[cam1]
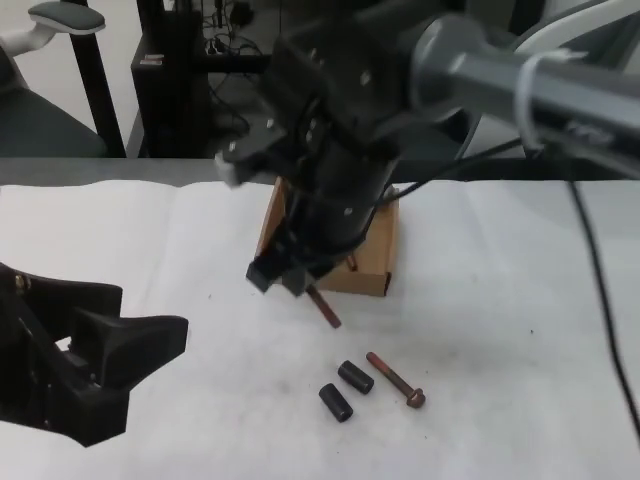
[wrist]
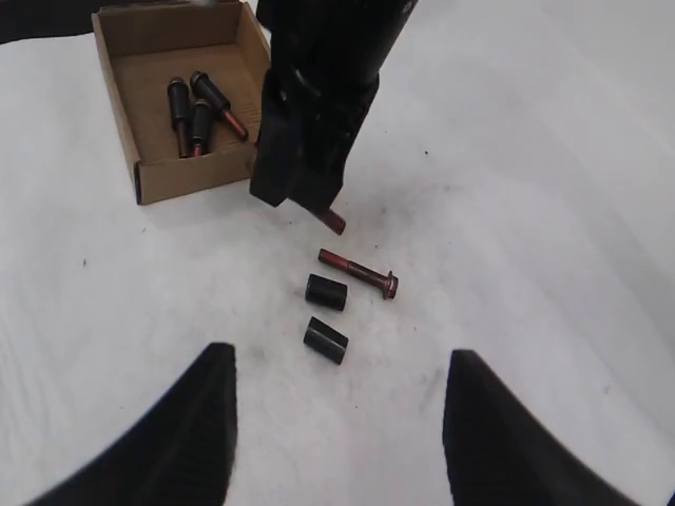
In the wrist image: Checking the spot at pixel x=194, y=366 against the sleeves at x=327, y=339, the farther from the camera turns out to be the sleeves at x=327, y=339.
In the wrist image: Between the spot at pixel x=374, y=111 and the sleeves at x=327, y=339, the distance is 24.8 cm.
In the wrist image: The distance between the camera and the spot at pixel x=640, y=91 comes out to 58.3 cm.
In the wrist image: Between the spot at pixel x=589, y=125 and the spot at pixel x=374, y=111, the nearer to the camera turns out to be the spot at pixel x=374, y=111.
